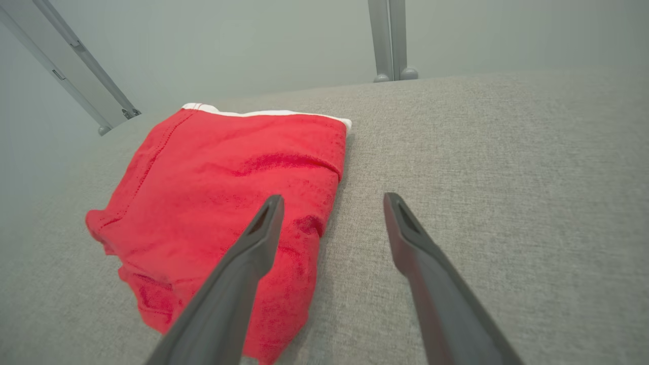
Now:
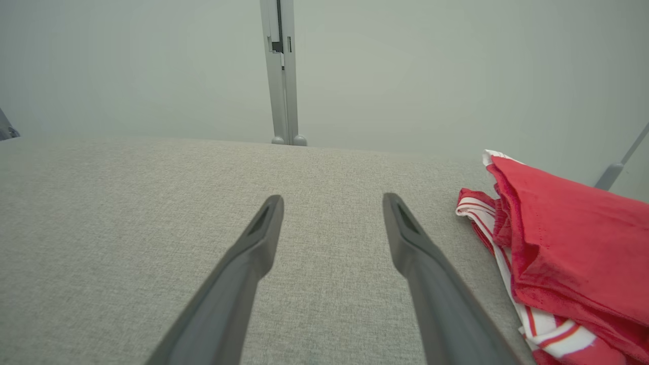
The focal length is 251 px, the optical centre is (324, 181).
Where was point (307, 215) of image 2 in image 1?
[519, 190]
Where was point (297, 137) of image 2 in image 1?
[405, 70]
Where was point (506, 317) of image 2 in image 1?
out of view
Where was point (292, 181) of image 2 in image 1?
[463, 132]
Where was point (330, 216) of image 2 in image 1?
[566, 190]
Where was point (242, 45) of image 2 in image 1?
out of view
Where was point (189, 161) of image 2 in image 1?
hidden
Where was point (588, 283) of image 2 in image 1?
out of view
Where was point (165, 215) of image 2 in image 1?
hidden
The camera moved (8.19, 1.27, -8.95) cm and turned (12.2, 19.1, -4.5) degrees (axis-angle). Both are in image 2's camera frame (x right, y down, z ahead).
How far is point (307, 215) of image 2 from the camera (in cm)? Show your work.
Same point in image 1: (519, 190)
Lens distortion: small
Corrected for the turn = (519, 190) rotated by (-12.2, -19.1, 4.5) degrees = (410, 249)
Disparity in x = 410 - 307 = 103 px
Pixels from centre = 410 - 324 = 86 px
Depth = (focal length * move right - pixels from centre * move ahead) / disparity = (251 * 8.19 - 86 * (-8.95)) / 103 = (2055.69 - (-769.7)) / 103 = 2825.39 / 103 = 27.4 cm
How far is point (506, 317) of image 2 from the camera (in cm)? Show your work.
Same point in image 1: out of view, so can't triangulate
Estimated depth ~ 18.8 cm
